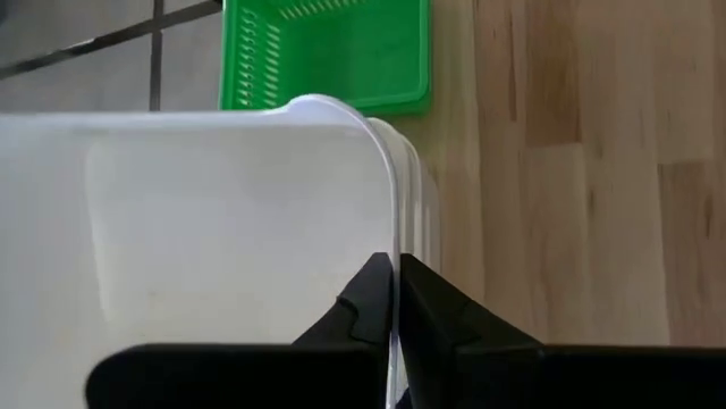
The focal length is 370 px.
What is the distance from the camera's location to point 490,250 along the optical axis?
29.1cm

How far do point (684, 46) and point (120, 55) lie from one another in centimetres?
224.0

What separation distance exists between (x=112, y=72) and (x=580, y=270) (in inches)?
88.68

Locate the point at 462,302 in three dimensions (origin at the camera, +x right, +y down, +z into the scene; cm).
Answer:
(1.9, 1.9, 7.3)

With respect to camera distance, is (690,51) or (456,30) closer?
(690,51)

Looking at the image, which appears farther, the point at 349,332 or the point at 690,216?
the point at 690,216

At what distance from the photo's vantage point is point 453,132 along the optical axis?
1.011 ft

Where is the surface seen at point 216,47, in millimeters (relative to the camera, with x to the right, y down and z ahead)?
(-643, -692, 1569)

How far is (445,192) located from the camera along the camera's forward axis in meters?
0.308

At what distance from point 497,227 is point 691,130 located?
141mm

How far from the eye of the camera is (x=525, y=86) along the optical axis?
0.944 ft

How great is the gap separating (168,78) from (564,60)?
1821 mm

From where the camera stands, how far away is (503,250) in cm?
28.7

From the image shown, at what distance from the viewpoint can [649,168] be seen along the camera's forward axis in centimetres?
25.3

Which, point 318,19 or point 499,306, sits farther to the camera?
point 318,19

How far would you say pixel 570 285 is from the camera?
0.879 ft

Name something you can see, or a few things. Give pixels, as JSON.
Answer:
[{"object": "white basket", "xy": [204, 227]}]

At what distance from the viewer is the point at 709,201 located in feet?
0.783
